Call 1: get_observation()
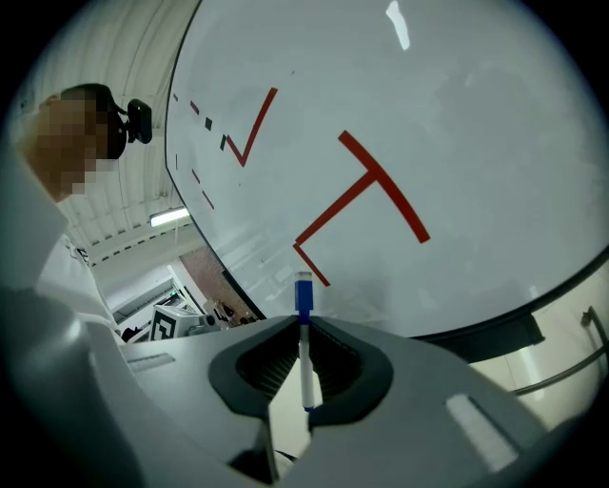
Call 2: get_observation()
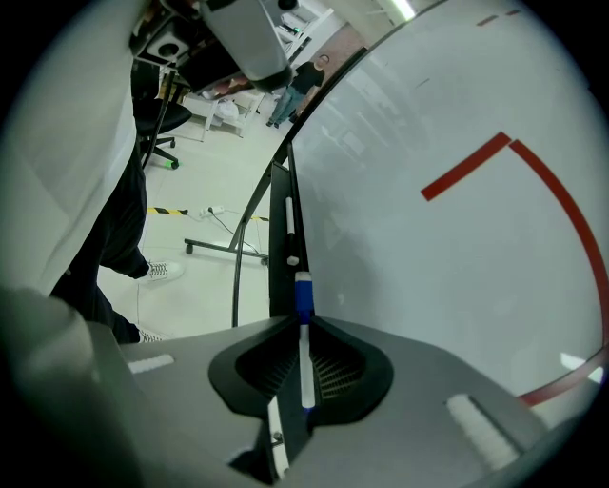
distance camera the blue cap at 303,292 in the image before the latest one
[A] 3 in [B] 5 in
[B]
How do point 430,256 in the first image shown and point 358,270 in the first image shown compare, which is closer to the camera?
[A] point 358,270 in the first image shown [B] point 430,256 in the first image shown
[B]
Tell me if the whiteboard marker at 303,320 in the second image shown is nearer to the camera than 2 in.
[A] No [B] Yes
[A]
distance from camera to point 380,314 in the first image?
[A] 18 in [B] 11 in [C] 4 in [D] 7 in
[D]
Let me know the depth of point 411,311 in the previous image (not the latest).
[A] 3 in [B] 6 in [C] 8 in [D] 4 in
[B]
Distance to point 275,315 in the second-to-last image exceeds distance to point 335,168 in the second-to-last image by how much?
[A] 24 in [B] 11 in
[B]
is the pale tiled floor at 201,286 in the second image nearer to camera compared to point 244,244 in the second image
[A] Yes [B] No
[A]
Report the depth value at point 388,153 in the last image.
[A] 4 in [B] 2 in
[A]
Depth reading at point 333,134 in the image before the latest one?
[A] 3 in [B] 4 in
[B]
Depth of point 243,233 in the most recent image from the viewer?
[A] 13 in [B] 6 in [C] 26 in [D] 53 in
[C]
